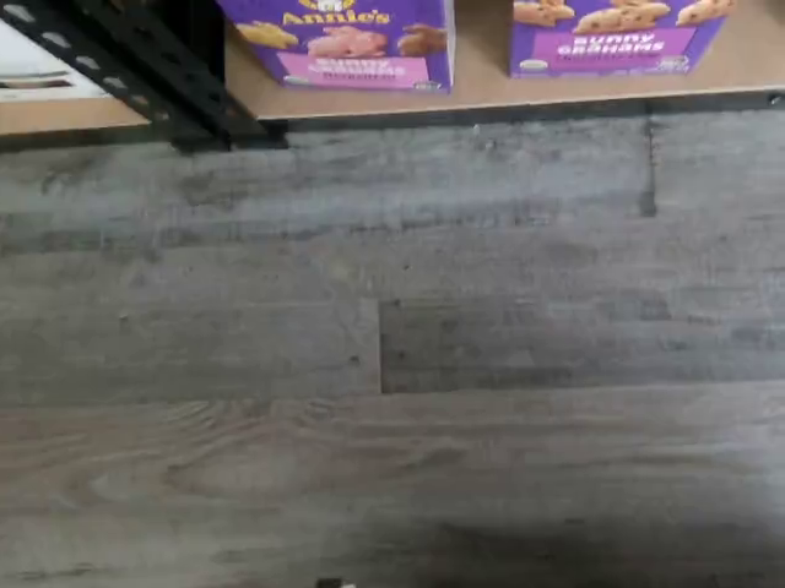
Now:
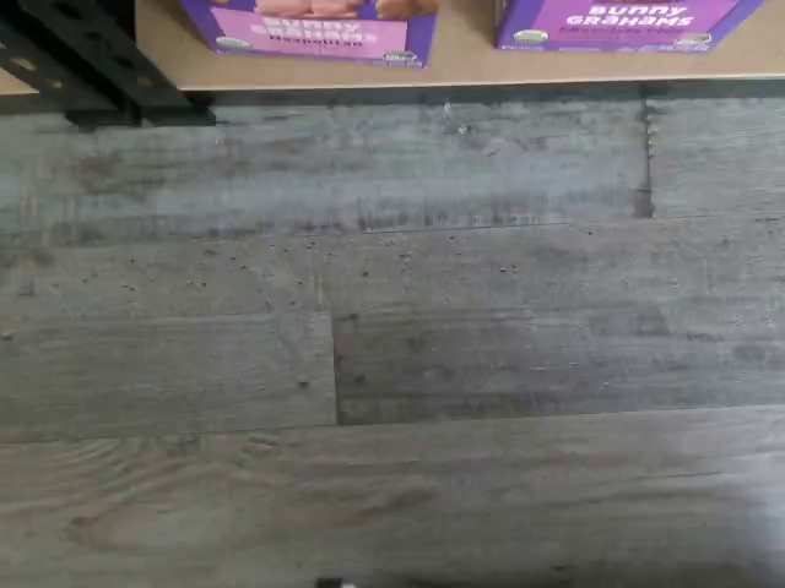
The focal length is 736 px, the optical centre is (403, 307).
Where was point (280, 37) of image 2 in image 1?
[331, 74]
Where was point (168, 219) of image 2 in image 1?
[249, 224]
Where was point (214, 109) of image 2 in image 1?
[287, 136]
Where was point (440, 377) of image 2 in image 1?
[469, 354]
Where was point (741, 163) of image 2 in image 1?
[736, 168]
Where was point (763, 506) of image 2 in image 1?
[762, 473]
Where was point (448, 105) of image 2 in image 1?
[477, 126]
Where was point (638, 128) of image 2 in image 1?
[642, 140]
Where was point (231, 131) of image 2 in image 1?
[300, 153]
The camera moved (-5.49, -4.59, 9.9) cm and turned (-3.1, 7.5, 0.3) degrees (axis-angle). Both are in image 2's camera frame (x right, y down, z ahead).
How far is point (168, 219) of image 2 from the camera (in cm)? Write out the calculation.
Match in image 1: (249, 224)
Lens distortion: small
Corrected for the turn = (249, 224) rotated by (3.1, -7.5, -0.3) degrees = (143, 181)
Disparity in y = 181 − 219 = -38 px
Pixels from centre = 181 − 307 = -126 px
Depth = (focal length × move down − pixels from centre × move ahead) ÷ disparity = (736 × (-4.59) − (-126) × 9.9) ÷ (-38) = (-3378.24 − (-1247.4)) ÷ (-38) = -2130.84 ÷ (-38) = 56.1 cm
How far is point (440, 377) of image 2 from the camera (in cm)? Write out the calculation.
Match in image 1: (469, 354)
Lens distortion: small
Corrected for the turn = (469, 354) rotated by (3.1, -7.5, -0.3) degrees = (373, 314)
Disparity in x = 373 − 440 = -67 px
Pixels from centre = 373 − 403 = -30 px
Depth = (focal length × move right − pixels from centre × move ahead) ÷ disparity = (736 × (-5.49) − (-30) × 9.9) ÷ (-67) = (-4040.64 − (-297)) ÷ (-67) = -3743.64 ÷ (-67) = 55.9 cm
